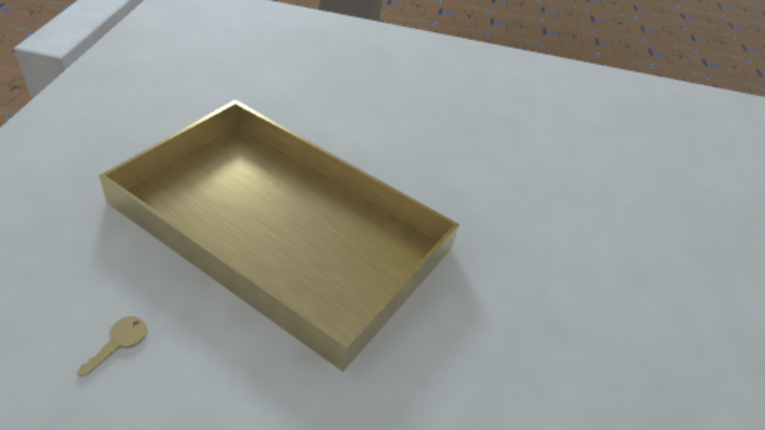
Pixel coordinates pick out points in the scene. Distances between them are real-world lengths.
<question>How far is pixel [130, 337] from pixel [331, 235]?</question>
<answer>14 cm</answer>
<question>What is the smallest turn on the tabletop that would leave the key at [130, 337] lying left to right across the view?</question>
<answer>50 deg</answer>
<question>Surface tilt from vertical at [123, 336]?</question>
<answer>89 deg</answer>
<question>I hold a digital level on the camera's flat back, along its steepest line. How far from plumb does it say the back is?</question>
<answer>43 deg</answer>
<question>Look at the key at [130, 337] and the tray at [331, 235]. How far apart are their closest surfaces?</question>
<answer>5 cm</answer>
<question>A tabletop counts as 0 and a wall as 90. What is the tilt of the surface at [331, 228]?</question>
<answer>0 deg</answer>
